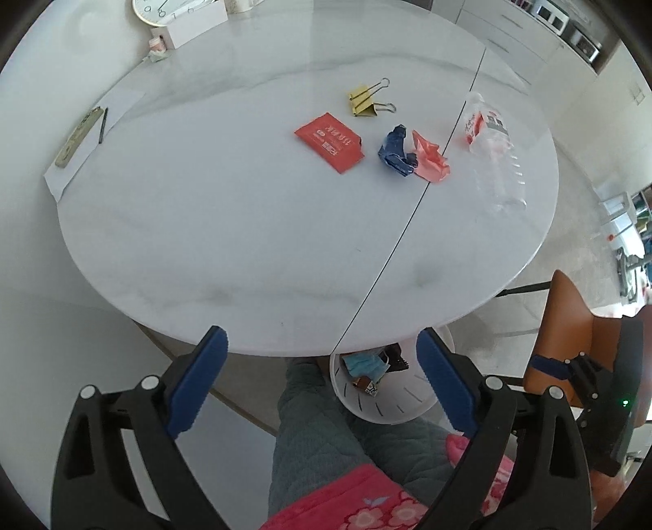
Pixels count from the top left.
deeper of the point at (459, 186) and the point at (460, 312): the point at (459, 186)
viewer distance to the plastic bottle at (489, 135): 0.241 m
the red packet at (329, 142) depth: 0.275 m
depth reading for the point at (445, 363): 0.083 m
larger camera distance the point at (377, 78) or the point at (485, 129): the point at (377, 78)
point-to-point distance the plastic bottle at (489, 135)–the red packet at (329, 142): 0.213 m
